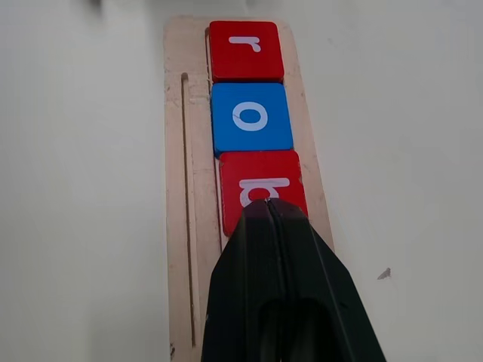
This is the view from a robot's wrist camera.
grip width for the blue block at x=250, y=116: 3 centimetres.
